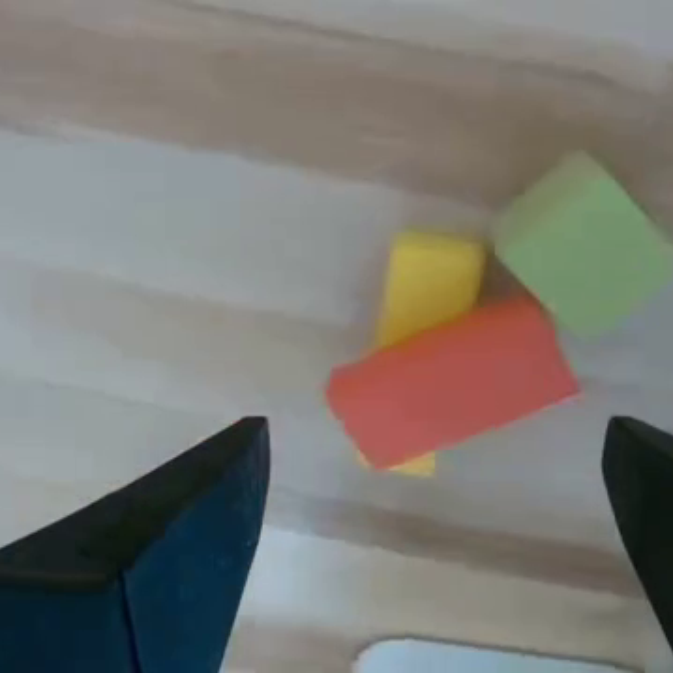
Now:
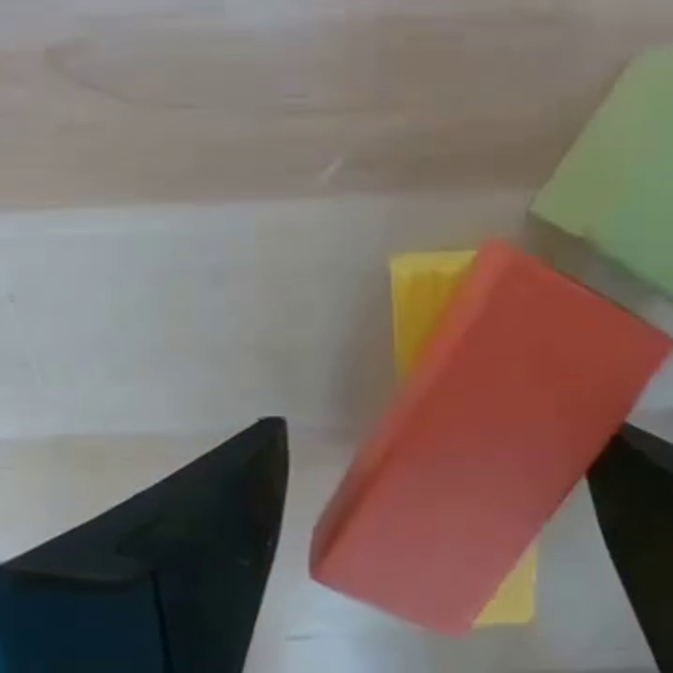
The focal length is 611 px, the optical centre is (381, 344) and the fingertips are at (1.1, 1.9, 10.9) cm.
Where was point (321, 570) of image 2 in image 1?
[331, 398]
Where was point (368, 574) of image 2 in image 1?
[359, 415]
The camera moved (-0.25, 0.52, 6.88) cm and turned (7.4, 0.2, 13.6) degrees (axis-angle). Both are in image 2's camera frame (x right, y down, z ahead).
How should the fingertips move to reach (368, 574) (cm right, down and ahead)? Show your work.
Same point in image 1: (359, 415)
Lens distortion: small
Corrected for the turn = (359, 415) rotated by (-7.4, -0.2, -13.6) degrees = (384, 499)
Parallax in y = 499 − 574 = -75 px
Pixels from centre = 499 − 344 = 155 px
Depth = (focal length × move down − pixels from centre × move ahead) ÷ parallax = (611 × 0.52 − 155 × 6.88) ÷ (-75) = (317.72 − 1066.4) ÷ (-75) = -748.68 ÷ (-75) = 10.0 cm
Right of the camera = (x − centre x) × depth ÷ focal length = (368 − 381) × 10.0 ÷ 611 = -0.2 cm
Down from the camera = (y − centre y) × depth ÷ focal length = (574 − 344) × 10.0 ÷ 611 = 3.8 cm
Offset = (right, down, depth) − fingertips = (-0.2, 3.8, 10.0) − (1.1, 1.9, 10.9) = (-1.3, 1.9, -0.9) cm
If I closed now, would that point be between the fingertips? maybe
